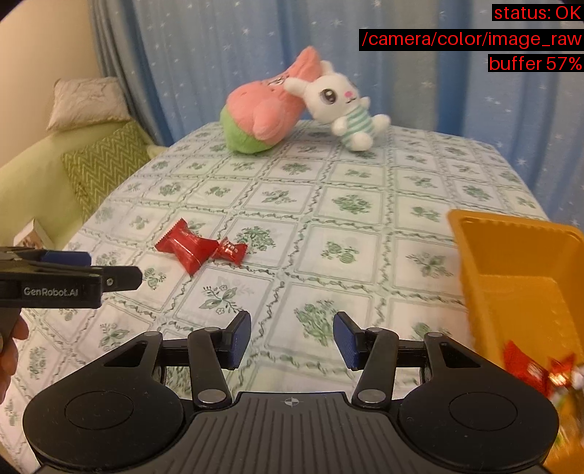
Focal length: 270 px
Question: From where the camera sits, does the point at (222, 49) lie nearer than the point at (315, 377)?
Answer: No

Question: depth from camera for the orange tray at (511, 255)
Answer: 9.0 inches

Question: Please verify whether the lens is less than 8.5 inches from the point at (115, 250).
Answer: No

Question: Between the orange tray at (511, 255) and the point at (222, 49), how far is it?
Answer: 39.2 inches

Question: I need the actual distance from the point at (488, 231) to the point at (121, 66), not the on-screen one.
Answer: 63.7 inches

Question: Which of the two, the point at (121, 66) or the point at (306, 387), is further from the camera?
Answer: The point at (121, 66)

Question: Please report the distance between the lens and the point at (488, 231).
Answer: 8.8 inches

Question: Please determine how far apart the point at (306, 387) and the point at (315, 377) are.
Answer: 0.4 inches

